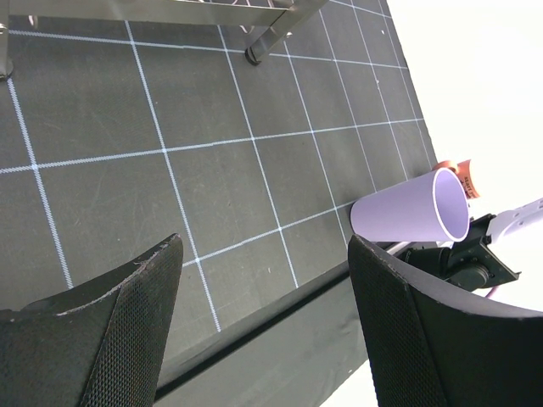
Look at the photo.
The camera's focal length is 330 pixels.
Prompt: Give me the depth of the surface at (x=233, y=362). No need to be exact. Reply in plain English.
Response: That's 12 in.

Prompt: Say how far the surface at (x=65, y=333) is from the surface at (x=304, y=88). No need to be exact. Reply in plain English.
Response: About 17 in.

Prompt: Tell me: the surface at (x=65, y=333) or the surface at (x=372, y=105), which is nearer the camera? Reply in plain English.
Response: the surface at (x=65, y=333)

